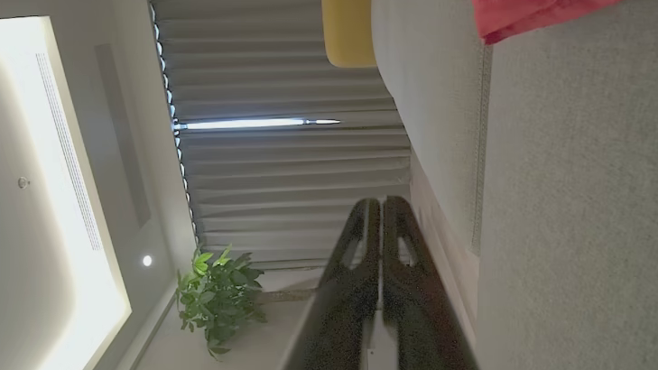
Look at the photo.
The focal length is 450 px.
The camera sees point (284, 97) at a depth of 381.0 cm.
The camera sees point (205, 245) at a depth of 444.3 cm.
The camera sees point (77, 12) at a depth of 315.4 cm.
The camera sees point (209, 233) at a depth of 439.1 cm.
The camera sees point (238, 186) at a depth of 417.2 cm.
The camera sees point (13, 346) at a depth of 275.6 cm.
